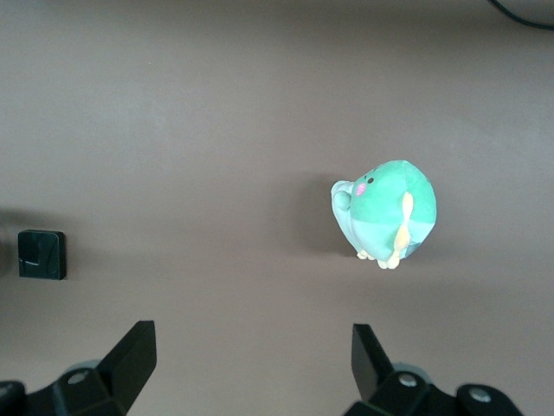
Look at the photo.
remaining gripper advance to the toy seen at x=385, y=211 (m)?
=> 0.228 m
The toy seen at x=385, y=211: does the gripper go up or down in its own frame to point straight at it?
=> up
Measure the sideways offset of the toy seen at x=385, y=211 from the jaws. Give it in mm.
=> 136 mm right
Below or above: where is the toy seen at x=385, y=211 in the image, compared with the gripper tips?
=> above
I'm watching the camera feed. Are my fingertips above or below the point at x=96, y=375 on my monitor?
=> above
